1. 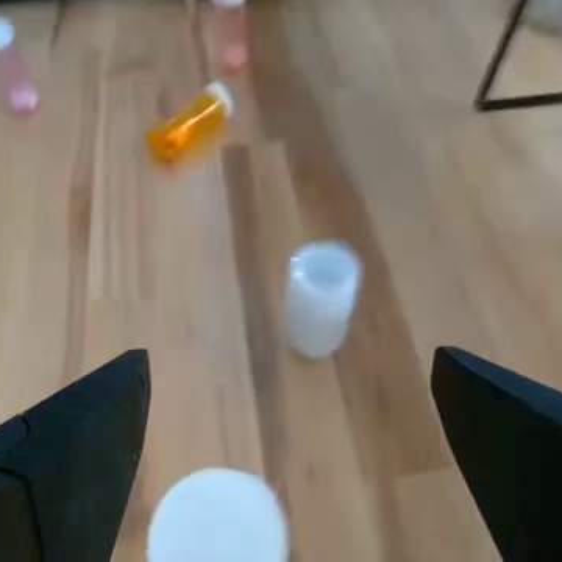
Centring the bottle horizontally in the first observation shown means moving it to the right.
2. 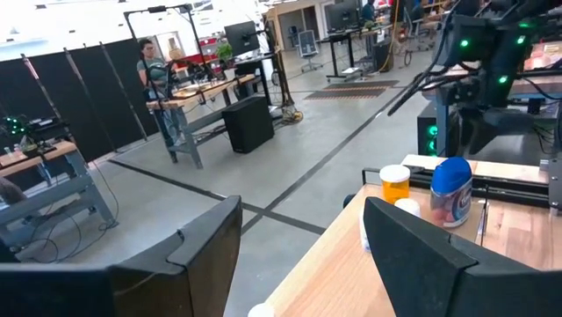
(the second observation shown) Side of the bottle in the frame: right.
